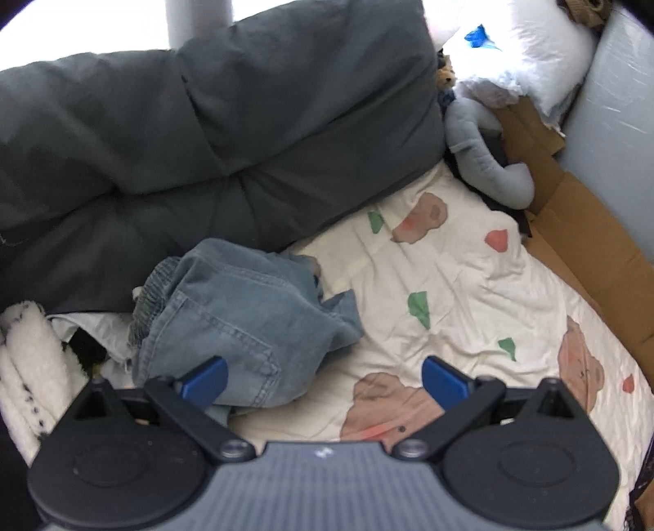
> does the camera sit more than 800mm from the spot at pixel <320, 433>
nope
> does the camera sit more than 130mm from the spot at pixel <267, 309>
yep
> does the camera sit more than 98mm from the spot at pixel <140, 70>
yep
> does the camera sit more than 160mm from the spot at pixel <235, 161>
yep
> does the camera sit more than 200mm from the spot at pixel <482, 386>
nope
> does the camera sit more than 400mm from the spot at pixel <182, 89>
nope
